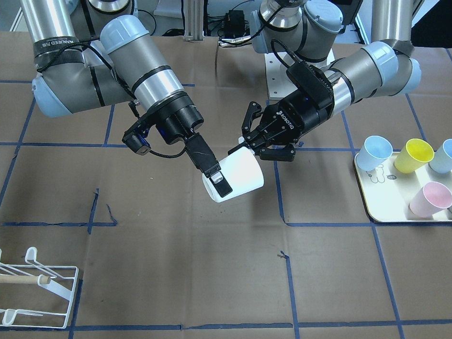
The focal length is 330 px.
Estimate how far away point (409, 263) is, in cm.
83.0
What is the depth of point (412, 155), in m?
0.912
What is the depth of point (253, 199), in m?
0.897
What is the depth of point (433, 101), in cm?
110.4
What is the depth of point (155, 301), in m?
0.756
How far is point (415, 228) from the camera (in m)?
0.873
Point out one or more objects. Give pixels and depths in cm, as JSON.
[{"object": "white wire cup rack", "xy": [48, 305], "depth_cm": 74.1}, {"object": "aluminium frame post", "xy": [194, 9], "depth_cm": 109.1}]
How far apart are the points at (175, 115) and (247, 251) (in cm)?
44.0
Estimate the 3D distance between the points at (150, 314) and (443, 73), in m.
1.233
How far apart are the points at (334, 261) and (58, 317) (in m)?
0.651
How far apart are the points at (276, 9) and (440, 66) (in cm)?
74.0
